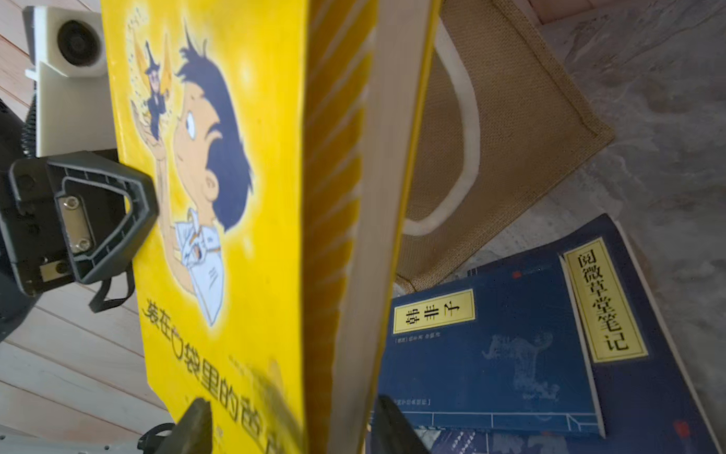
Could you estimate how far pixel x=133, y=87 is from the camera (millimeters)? 133 millimeters
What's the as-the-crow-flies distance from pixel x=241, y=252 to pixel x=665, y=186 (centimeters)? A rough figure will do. 36 centimeters
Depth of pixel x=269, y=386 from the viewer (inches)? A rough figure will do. 4 inches
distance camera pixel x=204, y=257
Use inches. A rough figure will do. 5 inches
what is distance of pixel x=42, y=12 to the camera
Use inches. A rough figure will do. 6 inches
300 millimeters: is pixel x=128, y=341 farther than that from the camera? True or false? True
